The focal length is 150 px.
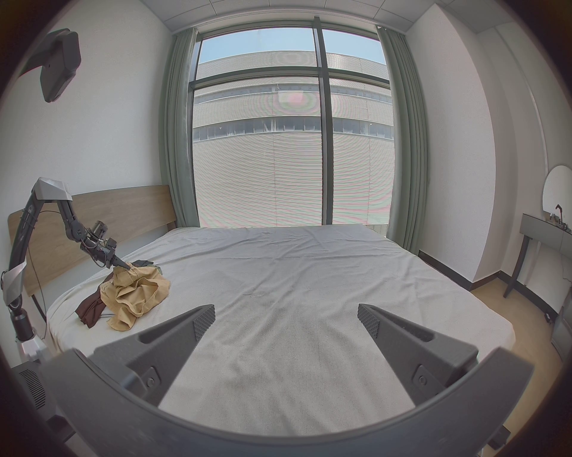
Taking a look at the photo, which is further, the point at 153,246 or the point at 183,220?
the point at 183,220

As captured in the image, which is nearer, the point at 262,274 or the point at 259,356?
the point at 259,356

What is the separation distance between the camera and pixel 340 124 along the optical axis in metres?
1.268

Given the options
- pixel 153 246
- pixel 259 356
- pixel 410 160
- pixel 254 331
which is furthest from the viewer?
pixel 410 160

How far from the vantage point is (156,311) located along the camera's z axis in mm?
411

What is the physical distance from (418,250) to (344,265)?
53.26 inches

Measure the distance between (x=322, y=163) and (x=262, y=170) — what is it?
1.993 ft

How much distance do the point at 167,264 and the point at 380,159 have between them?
76.81 inches

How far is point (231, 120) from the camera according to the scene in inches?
52.39

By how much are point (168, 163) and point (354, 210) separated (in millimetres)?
1956

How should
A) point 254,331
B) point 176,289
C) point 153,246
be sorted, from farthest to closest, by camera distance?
point 153,246, point 176,289, point 254,331

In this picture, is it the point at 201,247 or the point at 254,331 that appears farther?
the point at 201,247

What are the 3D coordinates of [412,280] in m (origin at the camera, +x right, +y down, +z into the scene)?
(0.546, 0.221, 0.529)

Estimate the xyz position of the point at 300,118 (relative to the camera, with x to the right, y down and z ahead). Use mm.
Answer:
(143, -1105, 1341)

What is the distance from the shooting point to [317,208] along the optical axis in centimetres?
157.5

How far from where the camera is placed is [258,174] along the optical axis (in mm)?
1472

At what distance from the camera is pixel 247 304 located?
0.492m

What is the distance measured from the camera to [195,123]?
132.6 cm

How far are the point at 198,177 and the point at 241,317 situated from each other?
153.9cm

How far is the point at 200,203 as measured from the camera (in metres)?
1.520

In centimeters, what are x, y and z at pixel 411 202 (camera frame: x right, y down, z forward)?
(127.5, -27.2, 128.6)

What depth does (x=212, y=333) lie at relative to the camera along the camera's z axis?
366 millimetres

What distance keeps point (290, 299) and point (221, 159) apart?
1.490m
